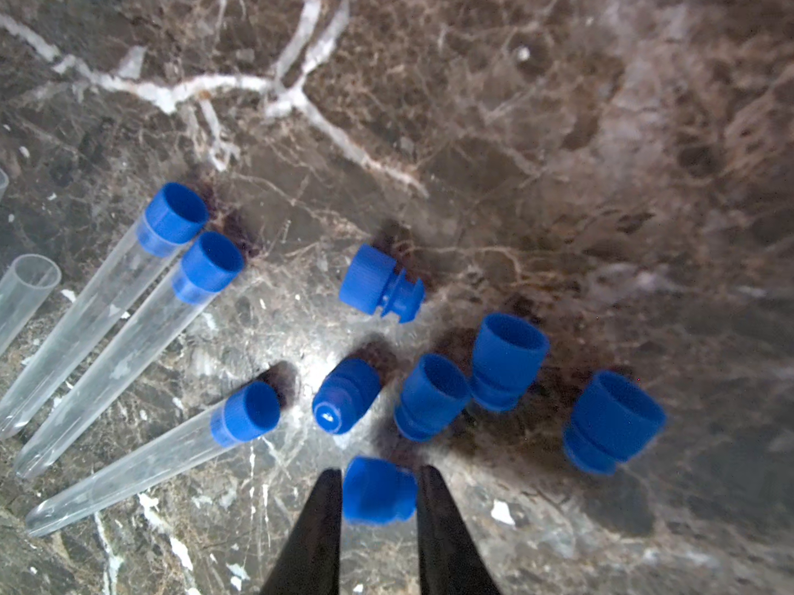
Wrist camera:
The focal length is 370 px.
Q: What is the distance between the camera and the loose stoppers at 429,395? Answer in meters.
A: Roughly 0.092m from the viewpoint.
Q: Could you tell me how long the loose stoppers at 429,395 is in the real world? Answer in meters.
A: It measures roughly 0.023m.
